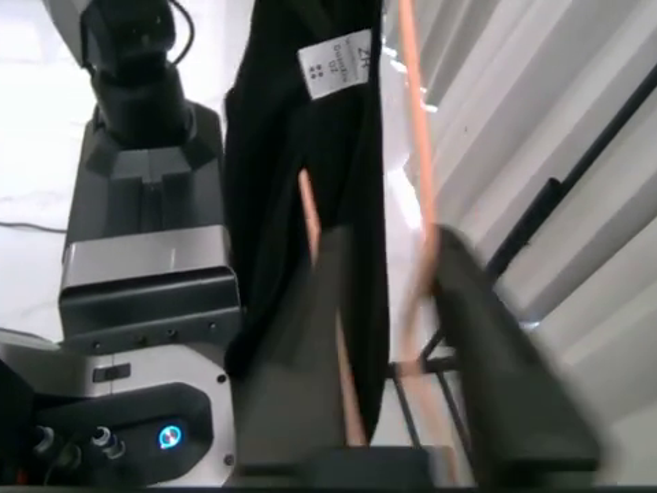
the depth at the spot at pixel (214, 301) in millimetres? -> 405 mm
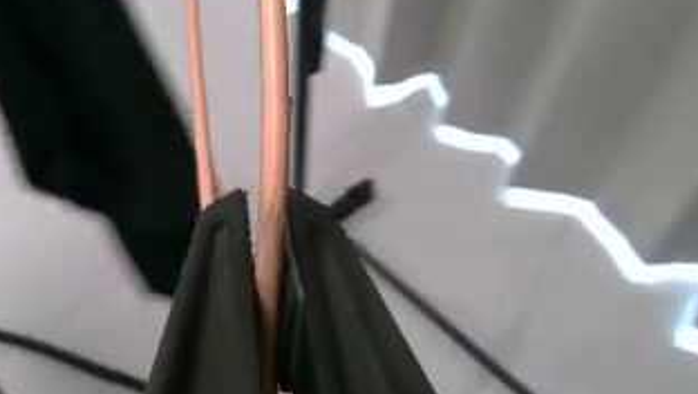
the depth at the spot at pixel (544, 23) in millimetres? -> 1322 mm
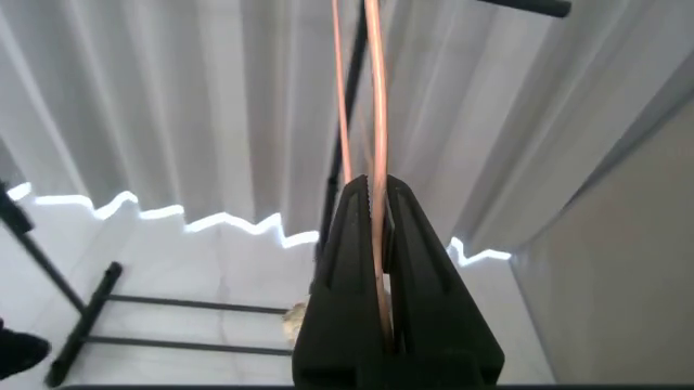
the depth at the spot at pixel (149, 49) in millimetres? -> 950 mm
